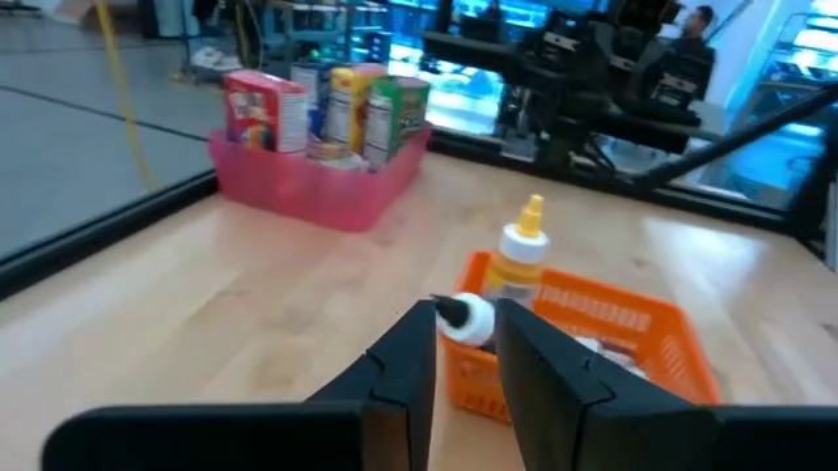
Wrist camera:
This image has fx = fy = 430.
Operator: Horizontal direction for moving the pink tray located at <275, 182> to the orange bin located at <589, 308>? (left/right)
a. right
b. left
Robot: a
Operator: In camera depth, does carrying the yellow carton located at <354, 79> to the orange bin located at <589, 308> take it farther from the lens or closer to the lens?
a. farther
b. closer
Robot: b
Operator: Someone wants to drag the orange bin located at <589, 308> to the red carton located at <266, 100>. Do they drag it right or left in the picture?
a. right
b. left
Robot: b
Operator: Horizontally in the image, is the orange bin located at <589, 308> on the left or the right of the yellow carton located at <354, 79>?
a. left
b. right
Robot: b
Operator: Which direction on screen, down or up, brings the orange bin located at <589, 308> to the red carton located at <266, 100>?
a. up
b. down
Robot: a
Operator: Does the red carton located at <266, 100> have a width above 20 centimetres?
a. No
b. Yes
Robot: a
